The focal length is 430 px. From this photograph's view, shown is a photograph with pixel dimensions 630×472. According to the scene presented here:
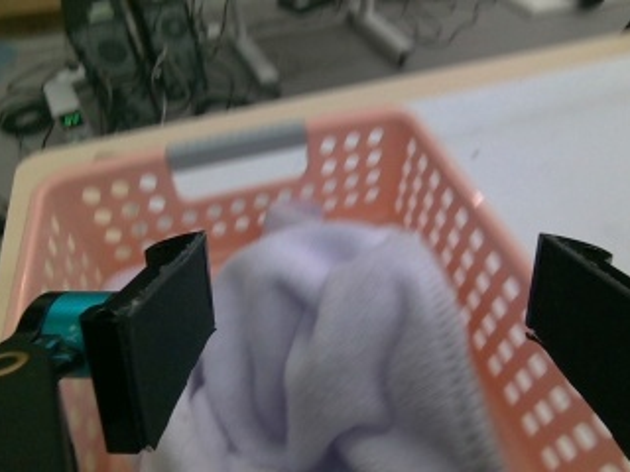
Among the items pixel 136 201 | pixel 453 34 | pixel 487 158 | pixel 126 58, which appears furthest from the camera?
pixel 453 34

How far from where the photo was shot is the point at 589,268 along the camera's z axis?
79 millimetres

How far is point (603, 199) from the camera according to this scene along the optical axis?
320 mm

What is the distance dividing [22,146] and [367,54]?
138.4cm

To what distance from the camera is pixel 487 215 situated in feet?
0.686

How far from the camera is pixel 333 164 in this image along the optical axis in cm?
27.3

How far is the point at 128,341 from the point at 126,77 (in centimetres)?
156.3

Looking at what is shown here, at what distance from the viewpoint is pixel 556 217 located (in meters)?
0.310

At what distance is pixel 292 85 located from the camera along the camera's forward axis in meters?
1.632

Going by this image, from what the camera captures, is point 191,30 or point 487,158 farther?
point 191,30

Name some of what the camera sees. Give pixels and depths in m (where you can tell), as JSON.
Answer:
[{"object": "cloth", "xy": [355, 345]}, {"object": "basket", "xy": [461, 244], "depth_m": 0.232}]

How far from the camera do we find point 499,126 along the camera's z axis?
38.4cm

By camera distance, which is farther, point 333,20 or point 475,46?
point 333,20

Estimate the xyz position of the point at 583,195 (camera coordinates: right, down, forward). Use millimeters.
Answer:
(209, -31, 324)

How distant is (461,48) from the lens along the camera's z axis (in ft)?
5.925

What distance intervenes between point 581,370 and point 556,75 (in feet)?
1.502

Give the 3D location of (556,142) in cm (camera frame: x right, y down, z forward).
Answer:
(21.2, -8.2, 36.7)

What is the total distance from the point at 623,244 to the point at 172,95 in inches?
59.42
